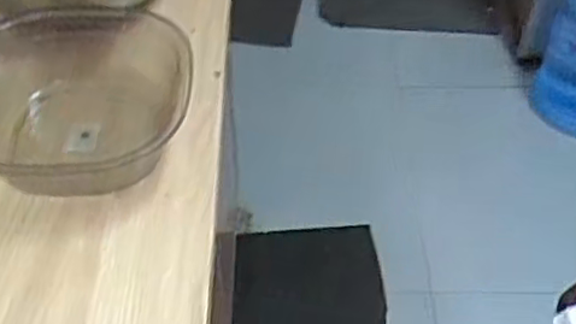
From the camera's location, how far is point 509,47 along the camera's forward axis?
6.001 ft

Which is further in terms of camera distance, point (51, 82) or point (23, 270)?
point (51, 82)

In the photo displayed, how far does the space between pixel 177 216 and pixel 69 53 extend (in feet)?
0.721

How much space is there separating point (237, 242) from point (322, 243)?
16.6 centimetres

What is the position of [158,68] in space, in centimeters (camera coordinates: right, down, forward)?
(-12.6, -9.2, 72.8)

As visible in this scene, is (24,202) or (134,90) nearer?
(24,202)

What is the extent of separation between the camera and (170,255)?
62.6 centimetres

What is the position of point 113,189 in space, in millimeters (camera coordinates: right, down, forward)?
(-159, 25, 682)

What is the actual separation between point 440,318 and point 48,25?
3.159 feet

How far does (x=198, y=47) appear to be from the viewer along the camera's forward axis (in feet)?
2.761

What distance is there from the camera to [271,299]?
1.335 m

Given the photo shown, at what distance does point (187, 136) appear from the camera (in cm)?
77.5

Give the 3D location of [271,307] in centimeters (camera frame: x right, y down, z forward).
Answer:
(-2.9, 25.7, 132.1)

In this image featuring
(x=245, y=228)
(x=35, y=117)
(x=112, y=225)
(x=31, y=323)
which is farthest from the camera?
(x=245, y=228)

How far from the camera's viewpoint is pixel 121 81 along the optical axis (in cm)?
74.7

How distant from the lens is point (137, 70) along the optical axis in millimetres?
741

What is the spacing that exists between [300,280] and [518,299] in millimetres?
426

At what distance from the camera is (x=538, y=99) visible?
177.3cm

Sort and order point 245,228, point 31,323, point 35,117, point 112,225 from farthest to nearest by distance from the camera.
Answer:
point 245,228 > point 35,117 > point 112,225 > point 31,323

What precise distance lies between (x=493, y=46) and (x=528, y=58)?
0.292ft

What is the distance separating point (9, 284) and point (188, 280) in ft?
0.476

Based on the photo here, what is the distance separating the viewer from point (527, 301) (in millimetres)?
1436
